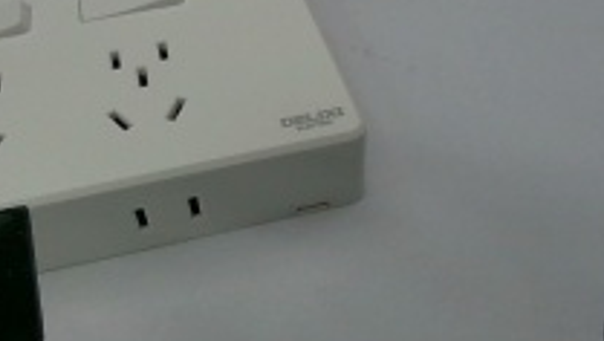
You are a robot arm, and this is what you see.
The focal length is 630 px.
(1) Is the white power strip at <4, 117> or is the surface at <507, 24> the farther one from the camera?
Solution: The surface at <507, 24>
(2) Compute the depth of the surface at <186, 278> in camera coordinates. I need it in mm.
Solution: 149 mm
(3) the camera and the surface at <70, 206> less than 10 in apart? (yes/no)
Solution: Yes
